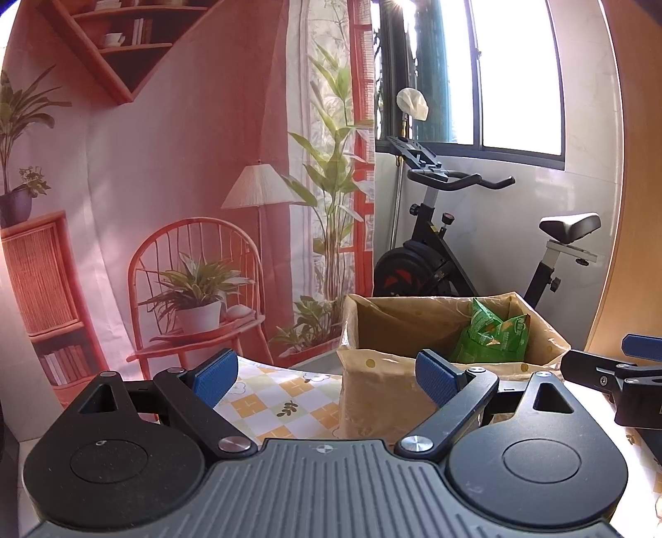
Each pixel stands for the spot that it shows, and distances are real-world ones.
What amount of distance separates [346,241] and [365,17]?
0.934 m

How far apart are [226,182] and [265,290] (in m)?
0.362

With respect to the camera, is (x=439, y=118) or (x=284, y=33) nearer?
(x=284, y=33)

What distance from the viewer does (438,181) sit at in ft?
3.221

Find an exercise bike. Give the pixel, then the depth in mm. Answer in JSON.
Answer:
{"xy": [437, 243], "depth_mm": 1279}

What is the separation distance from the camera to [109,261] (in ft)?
2.114

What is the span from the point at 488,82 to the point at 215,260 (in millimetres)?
1561

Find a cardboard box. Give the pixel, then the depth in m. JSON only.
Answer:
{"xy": [385, 377], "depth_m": 0.321}

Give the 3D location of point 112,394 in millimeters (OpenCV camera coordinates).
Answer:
(-66, 36, 74)

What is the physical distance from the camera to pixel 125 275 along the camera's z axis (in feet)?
2.246

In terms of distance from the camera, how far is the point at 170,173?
687 mm

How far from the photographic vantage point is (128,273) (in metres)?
0.688

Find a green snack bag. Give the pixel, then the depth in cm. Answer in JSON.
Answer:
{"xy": [495, 333], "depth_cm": 40.6}

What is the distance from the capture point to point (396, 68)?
1.553 m

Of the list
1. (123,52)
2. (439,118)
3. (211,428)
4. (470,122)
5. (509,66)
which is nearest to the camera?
(211,428)

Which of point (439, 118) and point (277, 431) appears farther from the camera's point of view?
point (439, 118)

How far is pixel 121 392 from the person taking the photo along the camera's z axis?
7.5 cm

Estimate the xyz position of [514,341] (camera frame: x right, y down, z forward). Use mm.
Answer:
(273, 89, 380)

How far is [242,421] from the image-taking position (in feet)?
1.704

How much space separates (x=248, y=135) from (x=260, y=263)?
15.22 inches

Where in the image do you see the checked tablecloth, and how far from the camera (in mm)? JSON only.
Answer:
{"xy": [286, 397], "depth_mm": 585}
